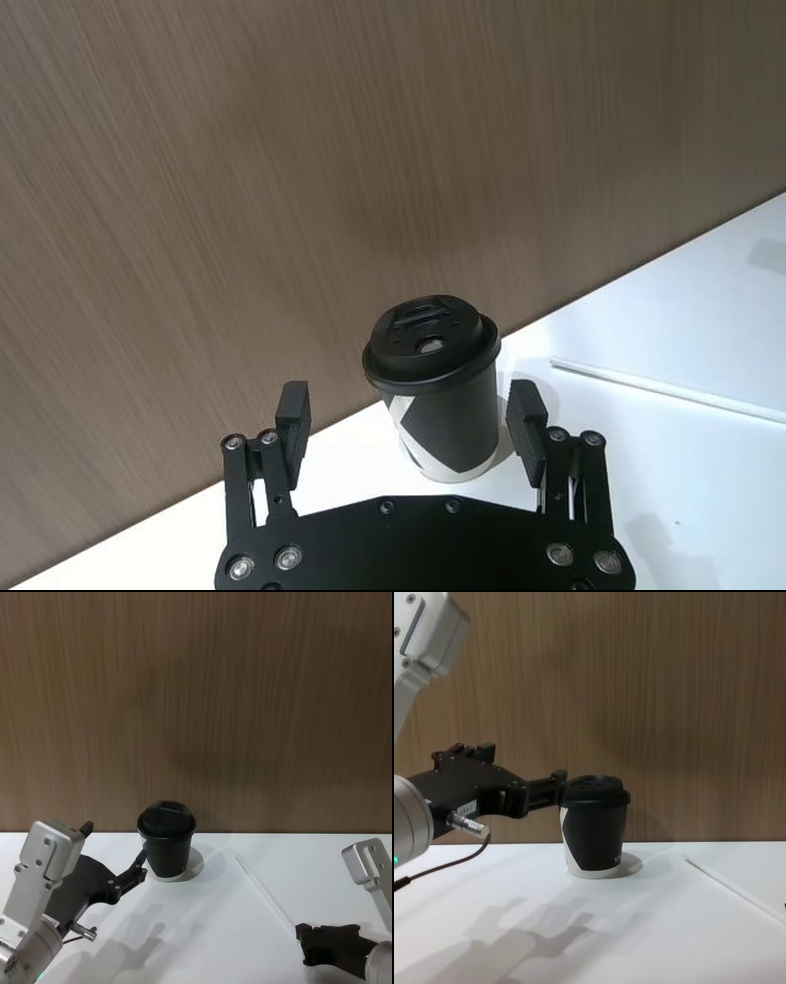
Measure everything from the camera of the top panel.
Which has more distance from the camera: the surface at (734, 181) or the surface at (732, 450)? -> The surface at (734, 181).
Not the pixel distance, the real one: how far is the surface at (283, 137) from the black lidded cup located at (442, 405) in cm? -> Roughly 21.1 cm.
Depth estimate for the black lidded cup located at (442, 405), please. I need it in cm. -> Roughly 28.7 cm.
